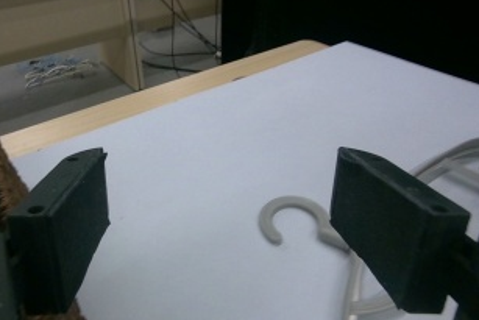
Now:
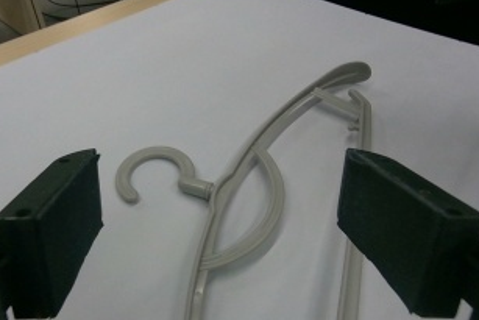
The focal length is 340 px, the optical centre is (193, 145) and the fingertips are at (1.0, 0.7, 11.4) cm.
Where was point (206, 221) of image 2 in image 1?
[347, 270]
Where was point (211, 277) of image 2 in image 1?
out of view
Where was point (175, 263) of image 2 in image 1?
[322, 304]
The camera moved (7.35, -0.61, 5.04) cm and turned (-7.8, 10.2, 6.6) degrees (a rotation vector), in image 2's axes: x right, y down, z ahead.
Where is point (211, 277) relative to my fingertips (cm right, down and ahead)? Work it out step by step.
Match in image 1: out of view, so can't triangulate
Depth ≈ 22.6 cm
Right of the camera = (x - centre x) × depth / focal length = (211 - 193) × 22.6 / 340 = 1.2 cm
Down from the camera = (y - centre y) × depth / focal length = (277 - 145) × 22.6 / 340 = 8.8 cm
Offset = (right, down, depth) - fingertips = (1.2, 8.8, 22.6) - (1.0, 0.7, 11.4) = (0.2, 8.1, 11.2) cm
Would closing now pinch that exact spot? no
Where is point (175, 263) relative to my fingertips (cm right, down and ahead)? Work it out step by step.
Match in image 1: (322, 304)
Lens distortion: small
Corrected for the turn = (322, 304) rotated by (7.8, -10.2, -6.6) degrees = (265, 233)
Disparity in x = 265 - 175 = 90 px
Pixels from centre = 265 - 193 = 72 px
Depth = (focal length × move right - pixels from centre × move ahead) / disparity = (340 × 7.35 - 72 × 5.04) / 90 = (2499 - 362.88) / 90 = 2136.12 / 90 = 23.7 cm
Right of the camera = (x - centre x) × depth / focal length = (175 - 193) × 23.7 / 340 = -1.3 cm
Down from the camera = (y - centre y) × depth / focal length = (263 - 145) × 23.7 / 340 = 8.2 cm
Offset = (right, down, depth) - fingertips = (-1.3, 8.2, 23.7) - (1.0, 0.7, 11.4) = (-2.3, 7.5, 12.3) cm
Would closing now pinch that exact spot? no
